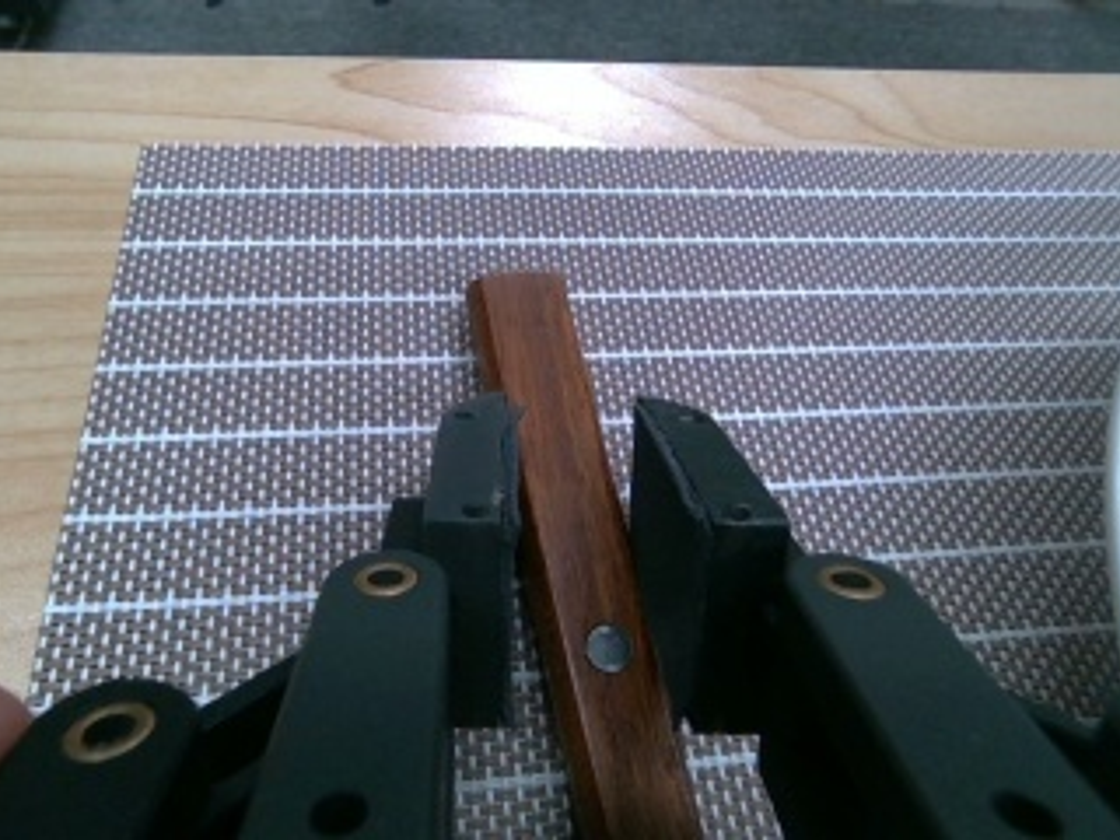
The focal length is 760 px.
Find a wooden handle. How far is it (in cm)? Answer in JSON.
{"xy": [624, 761], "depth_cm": 7.9}
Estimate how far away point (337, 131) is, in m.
0.153
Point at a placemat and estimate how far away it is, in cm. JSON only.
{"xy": [876, 302], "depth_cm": 14.1}
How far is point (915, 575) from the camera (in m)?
0.114
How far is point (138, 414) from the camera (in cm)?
11.7
